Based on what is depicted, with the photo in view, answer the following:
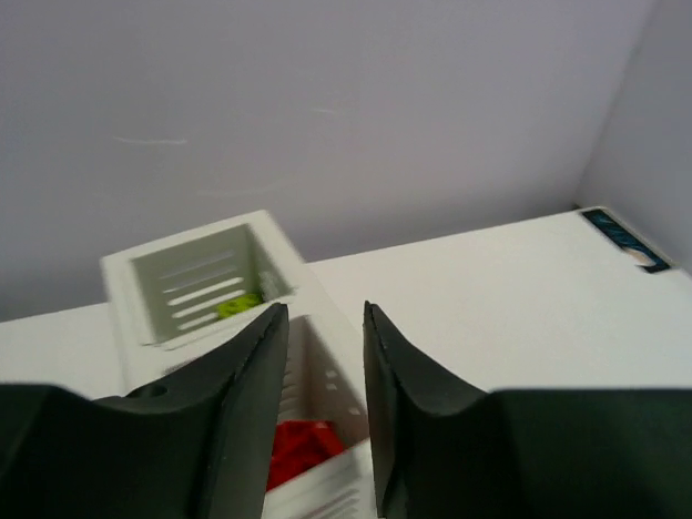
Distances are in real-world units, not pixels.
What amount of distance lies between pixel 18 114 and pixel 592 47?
1.675 feet

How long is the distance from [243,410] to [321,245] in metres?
0.40

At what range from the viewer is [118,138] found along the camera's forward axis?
0.35 meters

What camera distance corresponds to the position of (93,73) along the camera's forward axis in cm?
32.1

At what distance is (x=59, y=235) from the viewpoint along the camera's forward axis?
1.289ft

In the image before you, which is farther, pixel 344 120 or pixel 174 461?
pixel 344 120

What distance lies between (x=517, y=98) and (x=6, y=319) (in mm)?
563

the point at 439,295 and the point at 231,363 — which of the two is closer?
the point at 231,363

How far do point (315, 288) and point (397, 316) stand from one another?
170mm

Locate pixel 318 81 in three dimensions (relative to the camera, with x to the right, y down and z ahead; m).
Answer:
(-0.023, -0.152, 0.373)

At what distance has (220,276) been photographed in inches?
11.71

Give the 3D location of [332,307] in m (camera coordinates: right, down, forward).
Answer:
(-0.007, 0.025, 0.227)

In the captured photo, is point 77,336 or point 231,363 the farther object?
point 77,336

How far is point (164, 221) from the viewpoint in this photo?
1.357 feet

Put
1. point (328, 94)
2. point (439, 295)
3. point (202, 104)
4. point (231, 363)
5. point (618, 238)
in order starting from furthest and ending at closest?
point (618, 238)
point (439, 295)
point (328, 94)
point (202, 104)
point (231, 363)

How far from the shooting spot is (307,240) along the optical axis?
0.48 meters

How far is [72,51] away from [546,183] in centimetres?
49.4

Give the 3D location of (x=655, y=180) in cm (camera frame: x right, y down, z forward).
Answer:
(32.3, -8.3, 45.1)

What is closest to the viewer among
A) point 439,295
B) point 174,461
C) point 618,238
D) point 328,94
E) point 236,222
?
point 174,461

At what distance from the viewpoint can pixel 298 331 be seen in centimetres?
22.7

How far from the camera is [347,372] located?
198 mm

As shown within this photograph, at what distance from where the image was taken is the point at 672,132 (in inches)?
16.72

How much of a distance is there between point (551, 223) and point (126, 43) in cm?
44.8
